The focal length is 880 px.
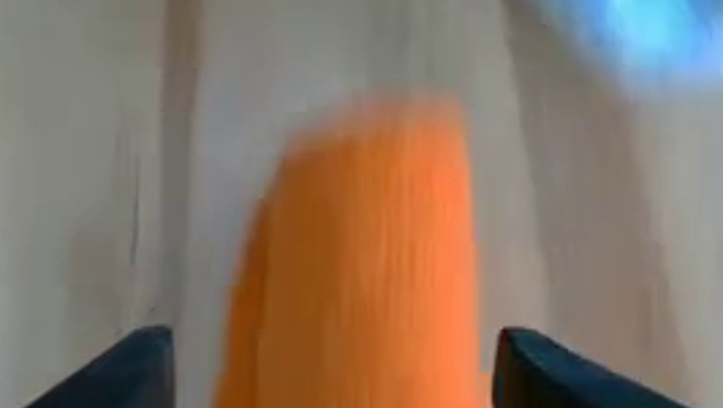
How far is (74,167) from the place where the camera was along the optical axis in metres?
0.198

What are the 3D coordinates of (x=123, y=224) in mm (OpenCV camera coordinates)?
(-54, 5, 194)

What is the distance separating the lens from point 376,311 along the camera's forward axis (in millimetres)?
152

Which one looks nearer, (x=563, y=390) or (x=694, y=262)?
(x=563, y=390)

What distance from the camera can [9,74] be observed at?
0.668ft

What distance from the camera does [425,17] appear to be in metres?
0.230

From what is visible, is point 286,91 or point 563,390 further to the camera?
point 286,91

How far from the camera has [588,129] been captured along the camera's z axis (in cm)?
22.5

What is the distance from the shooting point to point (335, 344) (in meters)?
0.151

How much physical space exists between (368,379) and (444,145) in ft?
0.158

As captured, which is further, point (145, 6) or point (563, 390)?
point (145, 6)

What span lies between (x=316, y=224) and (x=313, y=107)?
60mm

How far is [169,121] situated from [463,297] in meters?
0.086

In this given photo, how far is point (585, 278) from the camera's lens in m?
0.209

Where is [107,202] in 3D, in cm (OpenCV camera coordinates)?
(-5.8, 0.0, 19.6)

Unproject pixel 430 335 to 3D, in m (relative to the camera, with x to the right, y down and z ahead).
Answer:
(0.011, 0.023, 0.153)

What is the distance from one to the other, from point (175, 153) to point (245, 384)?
0.200ft

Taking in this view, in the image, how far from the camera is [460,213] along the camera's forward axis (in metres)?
0.168

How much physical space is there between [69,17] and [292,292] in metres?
0.101

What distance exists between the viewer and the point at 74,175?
19.7 cm
